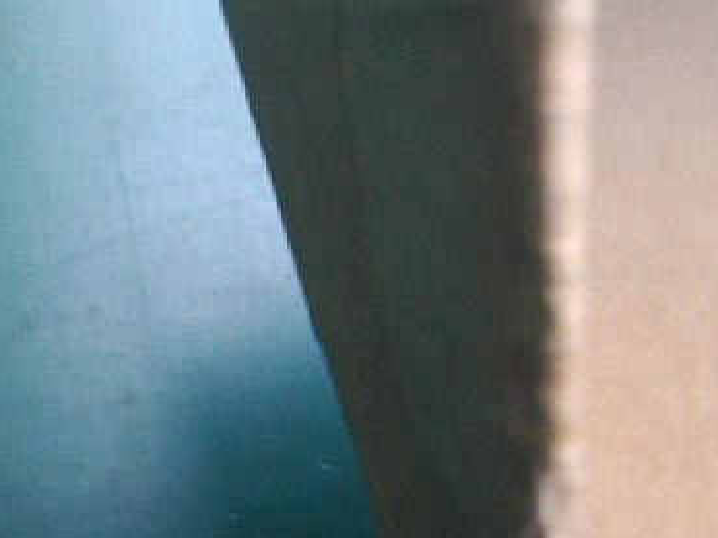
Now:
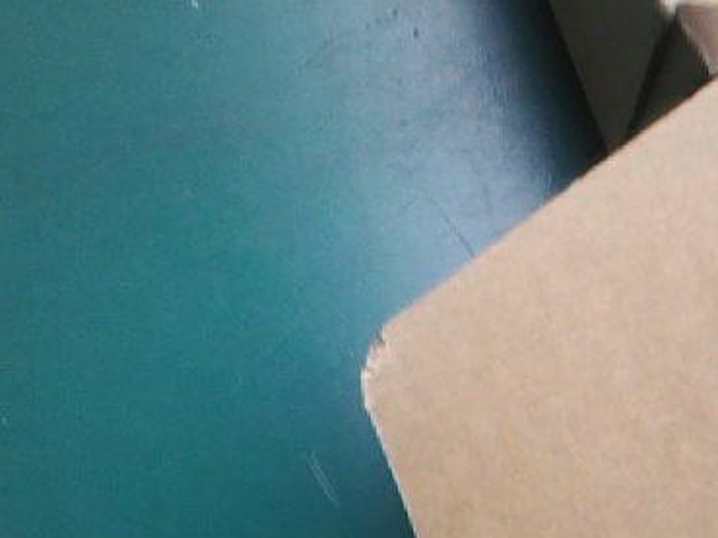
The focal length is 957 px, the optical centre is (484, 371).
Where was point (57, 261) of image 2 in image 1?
out of view
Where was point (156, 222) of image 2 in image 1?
out of view
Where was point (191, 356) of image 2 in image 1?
out of view
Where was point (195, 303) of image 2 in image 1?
out of view
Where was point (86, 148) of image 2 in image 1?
out of view
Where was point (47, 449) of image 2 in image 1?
out of view
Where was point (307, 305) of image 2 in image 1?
out of view
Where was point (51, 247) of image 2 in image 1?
out of view
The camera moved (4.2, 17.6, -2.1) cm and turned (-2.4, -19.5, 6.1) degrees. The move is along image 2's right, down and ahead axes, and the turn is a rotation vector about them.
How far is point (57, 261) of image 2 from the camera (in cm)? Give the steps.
In image 1: out of view, so can't triangulate
Depth ≈ 29.6 cm
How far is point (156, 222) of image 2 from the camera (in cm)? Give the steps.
In image 1: out of view, so can't triangulate
Depth ≈ 29.8 cm
